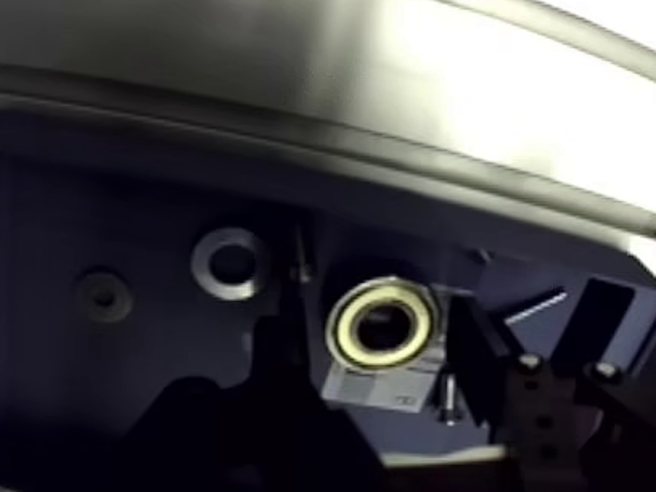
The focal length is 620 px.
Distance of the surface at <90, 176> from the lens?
16.1 centimeters
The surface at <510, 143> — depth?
17.4 centimeters
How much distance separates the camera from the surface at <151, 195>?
16.6 centimeters
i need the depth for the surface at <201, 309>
18.3 centimeters
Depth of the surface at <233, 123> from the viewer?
16.7 centimeters
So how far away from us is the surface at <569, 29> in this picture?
16.6 centimeters
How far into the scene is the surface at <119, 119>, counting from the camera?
16.1 centimeters
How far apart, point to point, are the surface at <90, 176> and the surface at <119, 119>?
1.8 centimeters
